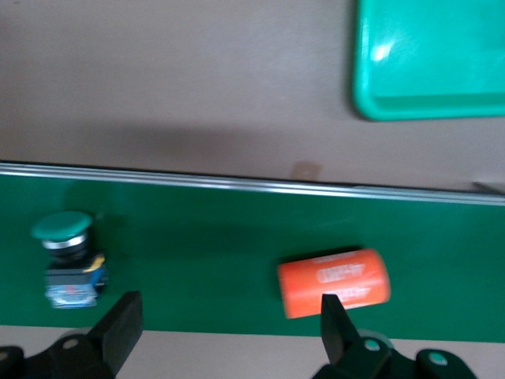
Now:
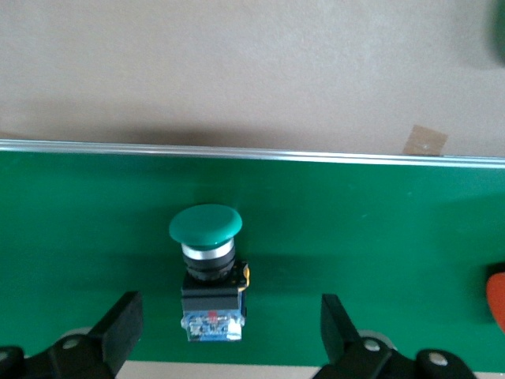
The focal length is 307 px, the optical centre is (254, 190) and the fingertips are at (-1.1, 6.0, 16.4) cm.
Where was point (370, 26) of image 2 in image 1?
[259, 87]
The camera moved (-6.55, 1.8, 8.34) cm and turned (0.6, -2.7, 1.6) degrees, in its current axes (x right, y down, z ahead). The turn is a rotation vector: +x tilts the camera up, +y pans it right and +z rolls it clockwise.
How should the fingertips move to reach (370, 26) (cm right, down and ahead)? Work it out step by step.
Same point in image 1: (259, 87)
Lens distortion: small
Corrected for the turn = (259, 87) rotated by (-0.6, 2.7, -1.6) degrees = (271, 90)
Disparity in x = 271 - 370 = -99 px
Pixels from centre = 271 - 254 = 17 px
Depth = (focal length * move right - pixels from centre * move ahead) / disparity = (307 * (-6.55) - 17 * 8.34) / (-99) = (-2010.85 - 141.78) / (-99) = -2152.63 / (-99) = 21.7 cm
Right of the camera ≈ 8.3 cm
Down from the camera ≈ -11.8 cm
Offset = (right, down, depth) - fingertips = (8.3, -11.8, 21.7) - (-1.1, 6.0, 16.4) = (9.4, -17.8, 5.3) cm
If I closed now, would that point be between the fingertips? no
